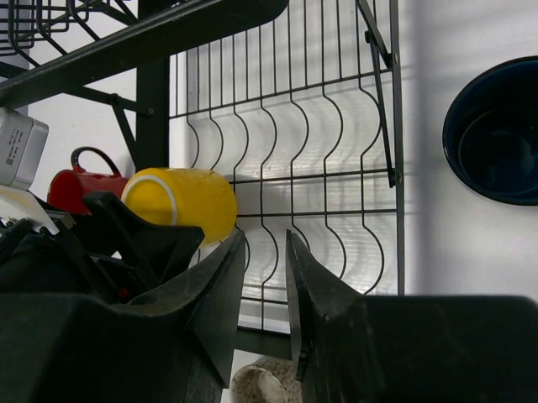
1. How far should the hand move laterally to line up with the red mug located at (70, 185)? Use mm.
left by 282 mm
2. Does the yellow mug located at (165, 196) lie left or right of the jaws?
left
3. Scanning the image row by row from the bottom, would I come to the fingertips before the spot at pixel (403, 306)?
no
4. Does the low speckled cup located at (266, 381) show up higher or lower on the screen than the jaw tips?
lower
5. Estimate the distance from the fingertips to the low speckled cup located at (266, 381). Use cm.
28.2 cm
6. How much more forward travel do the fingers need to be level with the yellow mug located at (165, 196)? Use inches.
4.3 in
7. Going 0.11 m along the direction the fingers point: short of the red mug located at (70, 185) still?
yes
